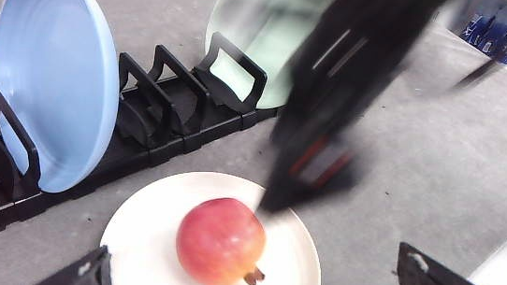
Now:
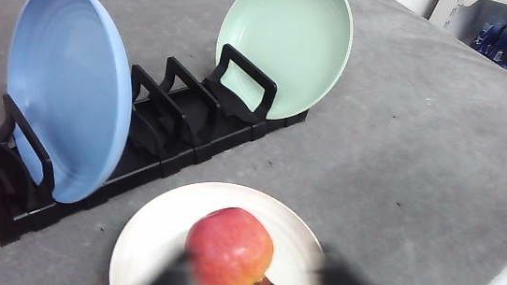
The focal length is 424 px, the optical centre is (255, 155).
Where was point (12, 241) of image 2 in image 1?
out of view
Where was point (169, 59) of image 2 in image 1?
[158, 47]
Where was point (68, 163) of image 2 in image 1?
[54, 153]
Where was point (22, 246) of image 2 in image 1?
[8, 236]
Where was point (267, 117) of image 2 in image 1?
[257, 106]
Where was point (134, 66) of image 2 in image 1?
[121, 54]
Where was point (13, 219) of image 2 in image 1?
out of view
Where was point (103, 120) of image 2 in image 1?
[89, 108]
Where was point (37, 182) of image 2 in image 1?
[23, 172]
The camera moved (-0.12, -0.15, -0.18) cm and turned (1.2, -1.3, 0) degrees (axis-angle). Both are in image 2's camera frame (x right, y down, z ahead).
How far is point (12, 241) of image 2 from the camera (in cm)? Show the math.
In image 1: out of view, so can't triangulate
Estimated depth ≈ 38.9 cm
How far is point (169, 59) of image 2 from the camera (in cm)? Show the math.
In image 1: (158, 47)
Lens distortion: small
With the camera's turn undone = (158, 47) rotated by (-1.2, 1.3, 0) degrees = (169, 57)
Shift in y = 57 - 59 = -2 px, too small to triangulate
Estimated depth ≈ 52.3 cm
